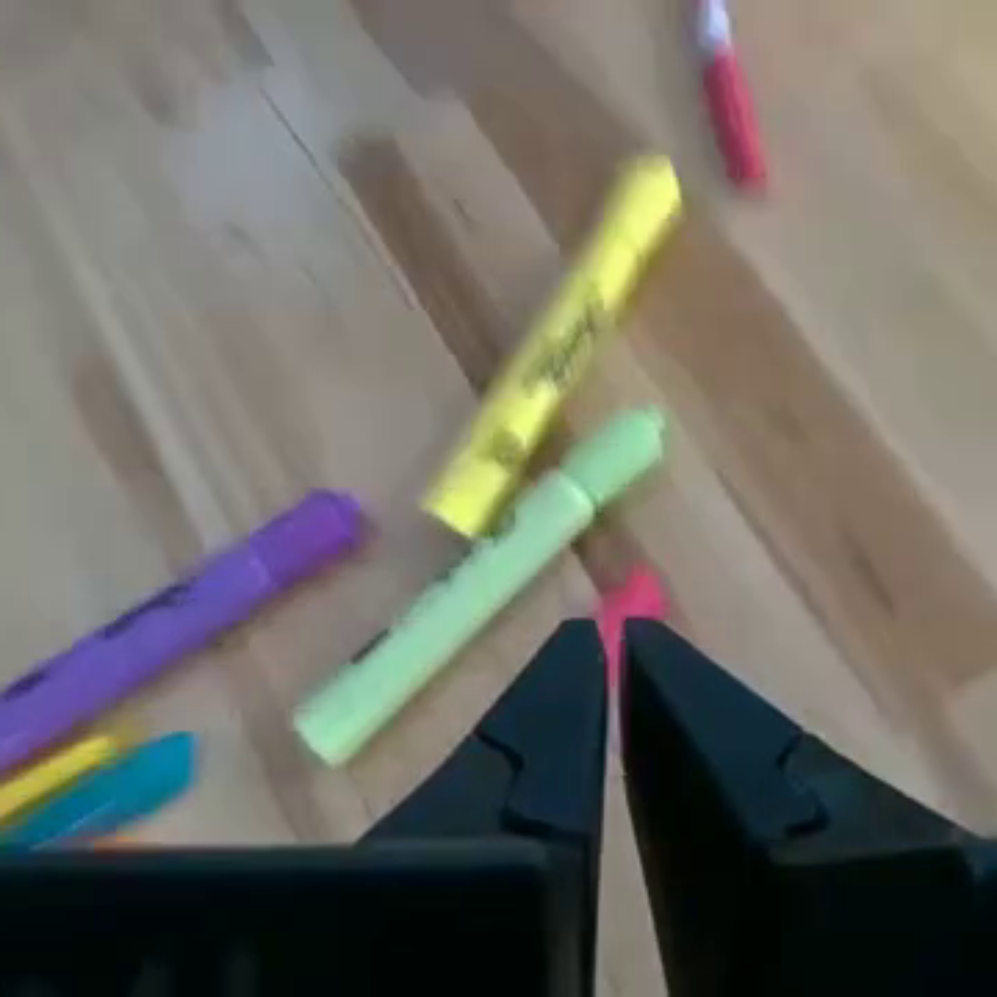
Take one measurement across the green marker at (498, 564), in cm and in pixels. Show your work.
True size ≈ 12.1 cm
Edge pixels: (311, 745), (658, 411)
Apparent size = √((658 − 311)² + (745 − 411)²) = 482 px
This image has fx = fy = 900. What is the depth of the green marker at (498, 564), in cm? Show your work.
Depth = focal length × true size / apparent size = 900 × 12.1 / 482 = 22.6 cm
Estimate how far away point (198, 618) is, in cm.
23.1
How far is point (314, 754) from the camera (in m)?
0.231
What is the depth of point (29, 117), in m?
0.294
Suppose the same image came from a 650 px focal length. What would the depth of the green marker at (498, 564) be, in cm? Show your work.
Depth = focal length × true size / apparent size = 650 × 12.1 / 482 = 16.3 cm
